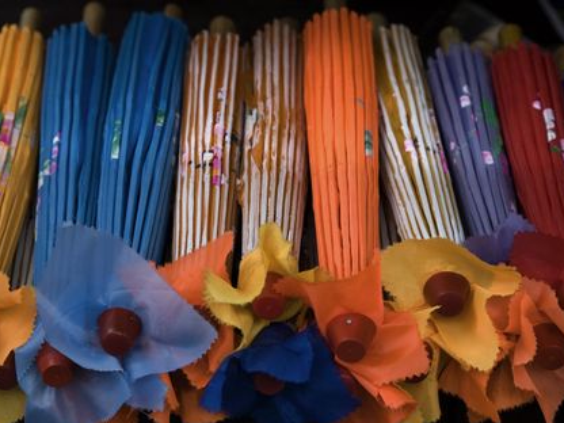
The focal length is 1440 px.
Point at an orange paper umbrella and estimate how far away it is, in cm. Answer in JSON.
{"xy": [342, 138], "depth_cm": 156.1}
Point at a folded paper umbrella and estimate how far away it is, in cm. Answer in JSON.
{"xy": [145, 132], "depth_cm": 158.9}
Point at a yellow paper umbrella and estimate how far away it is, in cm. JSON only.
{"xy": [209, 138], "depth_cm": 158.9}
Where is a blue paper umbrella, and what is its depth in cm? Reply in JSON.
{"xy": [71, 132], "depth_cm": 159.6}
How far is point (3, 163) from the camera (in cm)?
157.5
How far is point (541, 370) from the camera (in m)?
1.457
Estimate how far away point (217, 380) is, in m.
1.396
